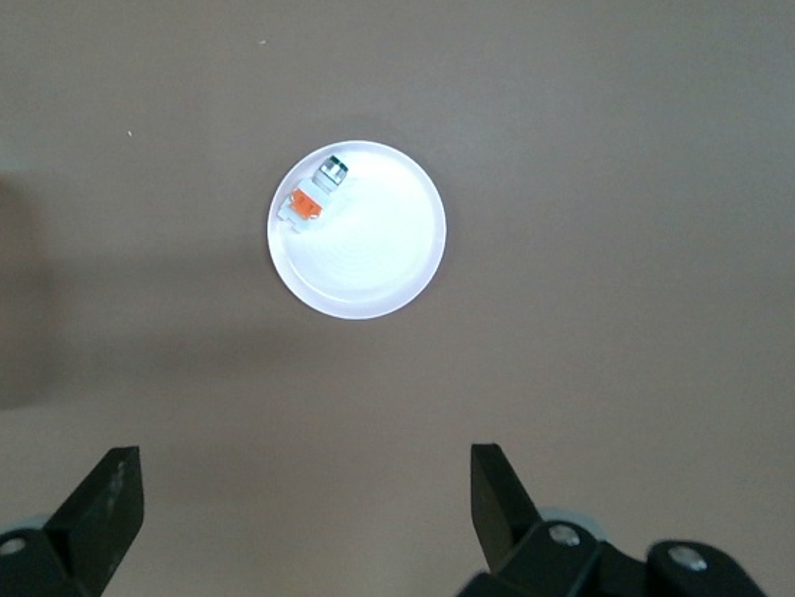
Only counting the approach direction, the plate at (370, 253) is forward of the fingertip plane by 43.6 centimetres.
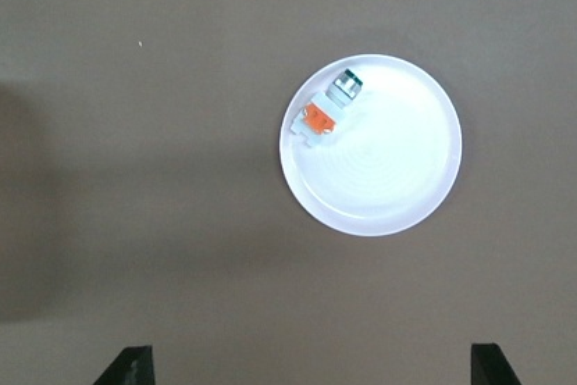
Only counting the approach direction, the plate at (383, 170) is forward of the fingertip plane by 40.2 centimetres.
